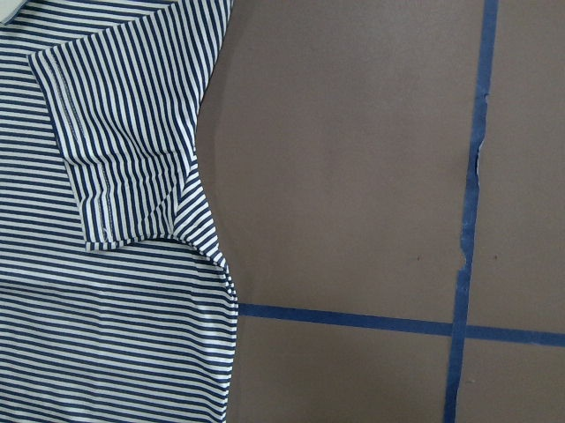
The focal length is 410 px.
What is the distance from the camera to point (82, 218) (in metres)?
0.314

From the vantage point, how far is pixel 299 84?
0.312 metres

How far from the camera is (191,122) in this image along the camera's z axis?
0.310m

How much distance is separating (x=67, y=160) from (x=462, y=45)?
31.2cm

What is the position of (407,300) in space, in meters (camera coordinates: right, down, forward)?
(0.093, 0.068, 0.308)

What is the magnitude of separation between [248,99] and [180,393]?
0.236 metres

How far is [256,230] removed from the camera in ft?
1.038

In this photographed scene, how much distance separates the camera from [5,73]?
325 mm

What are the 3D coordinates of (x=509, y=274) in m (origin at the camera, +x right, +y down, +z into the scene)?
(0.168, 0.048, 0.302)

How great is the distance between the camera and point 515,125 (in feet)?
0.984

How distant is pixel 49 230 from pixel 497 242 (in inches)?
13.59

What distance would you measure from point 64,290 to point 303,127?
227mm

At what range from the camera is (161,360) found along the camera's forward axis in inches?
12.60

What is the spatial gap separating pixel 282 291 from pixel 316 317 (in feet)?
0.107

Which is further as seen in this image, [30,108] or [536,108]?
[30,108]

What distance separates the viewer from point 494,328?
304mm

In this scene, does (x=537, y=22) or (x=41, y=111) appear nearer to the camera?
(x=537, y=22)

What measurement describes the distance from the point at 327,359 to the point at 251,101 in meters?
0.207

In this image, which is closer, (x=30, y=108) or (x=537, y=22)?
(x=537, y=22)

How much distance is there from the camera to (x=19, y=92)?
0.325 meters

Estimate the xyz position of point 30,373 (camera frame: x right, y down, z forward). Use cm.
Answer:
(-20.3, 13.1, 32.6)
